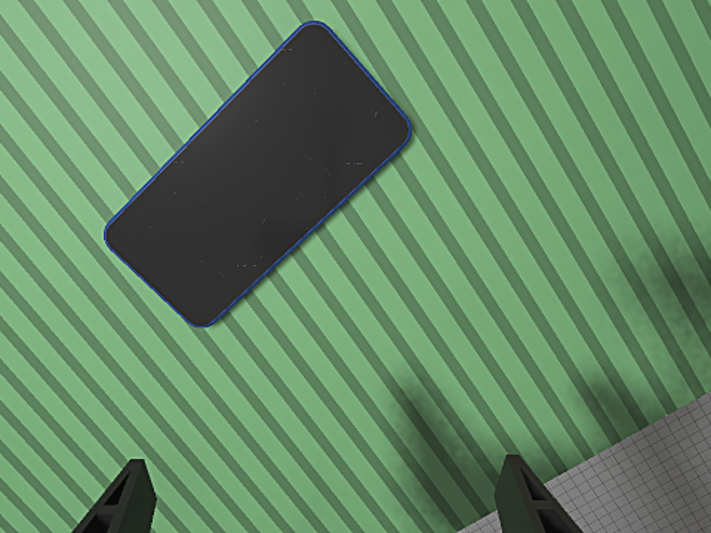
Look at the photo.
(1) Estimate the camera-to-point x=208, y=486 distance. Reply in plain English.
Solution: Looks like 33.6 cm.
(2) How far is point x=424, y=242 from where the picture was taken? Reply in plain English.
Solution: Looks like 30.4 cm.
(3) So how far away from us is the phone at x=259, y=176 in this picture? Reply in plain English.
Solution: That's 28.3 cm.
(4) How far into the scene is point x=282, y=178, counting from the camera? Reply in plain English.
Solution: Estimated at 28.4 cm.
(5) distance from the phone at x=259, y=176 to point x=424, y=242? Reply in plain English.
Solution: Estimated: 9.5 cm.
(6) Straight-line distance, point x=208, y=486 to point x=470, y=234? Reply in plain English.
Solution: Approximately 21.8 cm.
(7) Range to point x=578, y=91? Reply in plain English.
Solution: It's 28.8 cm away.
